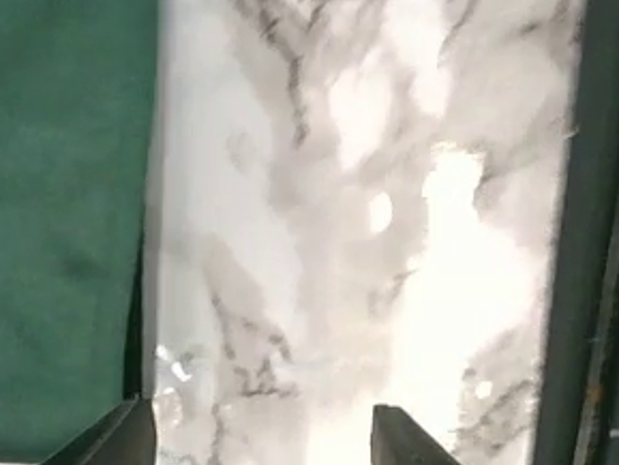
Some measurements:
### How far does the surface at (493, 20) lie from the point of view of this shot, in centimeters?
19.1cm

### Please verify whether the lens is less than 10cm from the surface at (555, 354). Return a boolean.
false

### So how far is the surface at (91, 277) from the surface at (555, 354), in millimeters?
114mm

